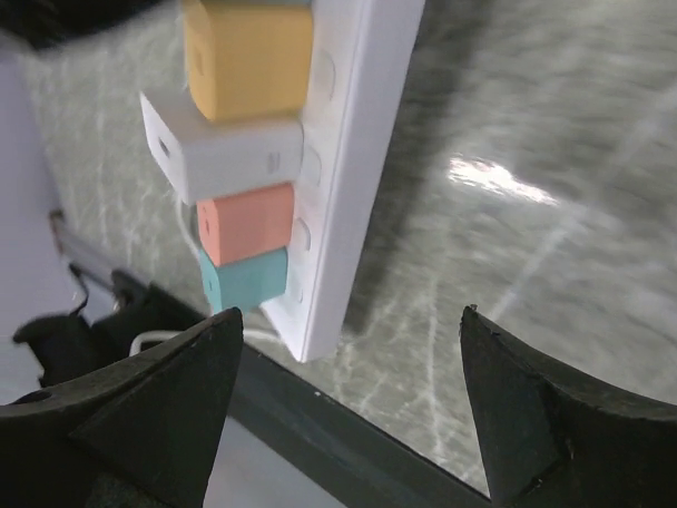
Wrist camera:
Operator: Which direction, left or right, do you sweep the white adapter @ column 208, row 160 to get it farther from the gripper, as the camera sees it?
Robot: left
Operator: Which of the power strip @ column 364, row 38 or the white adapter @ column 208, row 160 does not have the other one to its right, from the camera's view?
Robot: the power strip
